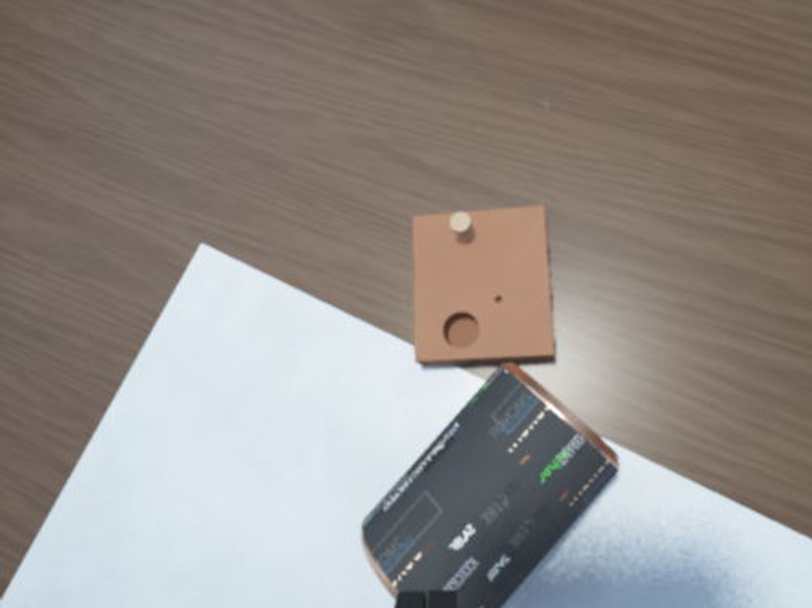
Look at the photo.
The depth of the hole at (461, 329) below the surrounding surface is 17 mm.
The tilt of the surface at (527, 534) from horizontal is 39°.
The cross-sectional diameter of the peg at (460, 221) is 11 mm.
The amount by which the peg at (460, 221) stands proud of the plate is 23 mm.
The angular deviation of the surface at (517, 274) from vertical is 90°.
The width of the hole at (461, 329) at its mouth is 20 mm.
